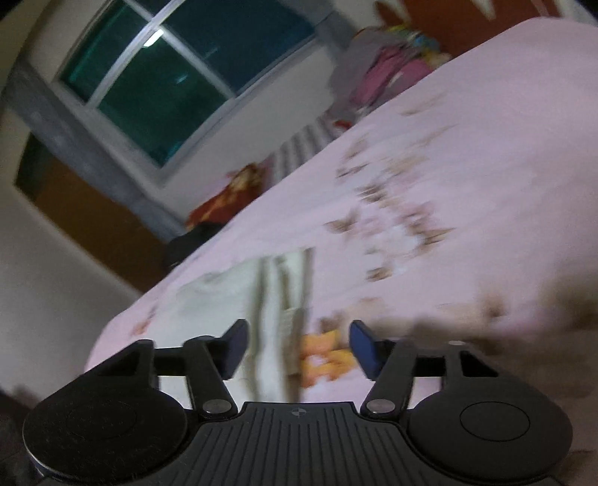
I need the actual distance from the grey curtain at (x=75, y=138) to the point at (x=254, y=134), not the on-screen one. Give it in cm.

Roughly 139.3 cm in a straight line.

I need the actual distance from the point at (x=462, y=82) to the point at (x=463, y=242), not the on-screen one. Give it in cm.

Roughly 32.6 cm in a straight line.

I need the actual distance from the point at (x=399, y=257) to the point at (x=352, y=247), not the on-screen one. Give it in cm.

Roughly 6.5 cm in a straight line.

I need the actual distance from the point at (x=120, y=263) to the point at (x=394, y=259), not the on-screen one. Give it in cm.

Roughly 273.7 cm in a straight line.

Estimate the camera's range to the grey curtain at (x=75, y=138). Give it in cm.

I'd say 142.4 cm.

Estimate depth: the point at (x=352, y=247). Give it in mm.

299 mm or so.

